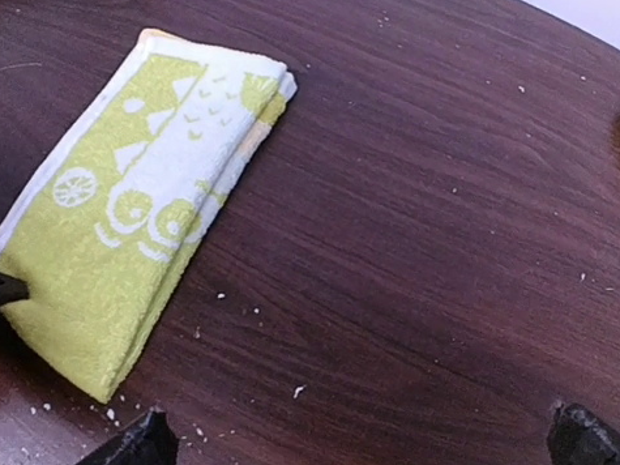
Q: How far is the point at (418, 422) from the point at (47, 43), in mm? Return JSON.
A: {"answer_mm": 423}
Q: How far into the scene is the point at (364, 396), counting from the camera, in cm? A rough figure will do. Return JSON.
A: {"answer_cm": 22}
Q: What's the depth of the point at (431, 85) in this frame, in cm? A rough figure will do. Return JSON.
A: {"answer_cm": 33}
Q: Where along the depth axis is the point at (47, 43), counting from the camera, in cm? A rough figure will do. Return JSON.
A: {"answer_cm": 34}
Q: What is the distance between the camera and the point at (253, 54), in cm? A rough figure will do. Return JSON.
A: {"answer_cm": 33}
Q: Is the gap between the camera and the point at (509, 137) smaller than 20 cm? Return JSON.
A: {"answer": false}
